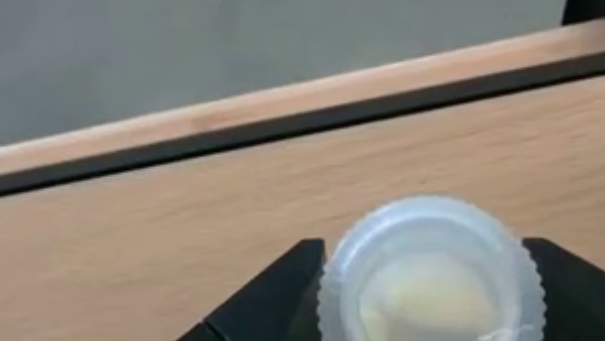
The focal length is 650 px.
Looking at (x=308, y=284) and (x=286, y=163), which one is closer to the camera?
(x=308, y=284)

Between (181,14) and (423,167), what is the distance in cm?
127.1

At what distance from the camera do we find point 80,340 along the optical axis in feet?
0.539

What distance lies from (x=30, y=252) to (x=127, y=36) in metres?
1.261

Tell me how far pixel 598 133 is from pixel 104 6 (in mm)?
1400

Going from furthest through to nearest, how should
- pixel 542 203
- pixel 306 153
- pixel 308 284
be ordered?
pixel 306 153 → pixel 542 203 → pixel 308 284

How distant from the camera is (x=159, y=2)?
4.551 feet

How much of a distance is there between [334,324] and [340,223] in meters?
0.068

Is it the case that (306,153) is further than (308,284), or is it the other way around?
(306,153)

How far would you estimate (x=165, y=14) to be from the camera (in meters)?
1.368

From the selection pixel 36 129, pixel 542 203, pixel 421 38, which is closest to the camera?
pixel 542 203

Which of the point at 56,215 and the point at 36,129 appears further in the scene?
the point at 36,129

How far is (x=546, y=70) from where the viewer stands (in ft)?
0.636

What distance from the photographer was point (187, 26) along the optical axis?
1.342 m

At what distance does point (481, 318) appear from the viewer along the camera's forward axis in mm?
87

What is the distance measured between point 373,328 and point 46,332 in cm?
10.8

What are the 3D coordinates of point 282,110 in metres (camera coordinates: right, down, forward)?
(-0.006, -0.021, 0.220)

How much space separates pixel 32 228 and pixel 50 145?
0.233 ft

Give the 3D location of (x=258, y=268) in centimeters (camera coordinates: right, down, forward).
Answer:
(-1.0, 2.4, 16.0)

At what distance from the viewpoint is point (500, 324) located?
8.6 centimetres

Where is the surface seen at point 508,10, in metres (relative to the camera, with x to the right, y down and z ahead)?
(0.389, -0.301, 1.171)

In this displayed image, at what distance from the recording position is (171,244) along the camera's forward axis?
0.168 meters

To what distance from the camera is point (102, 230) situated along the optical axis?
0.175 metres
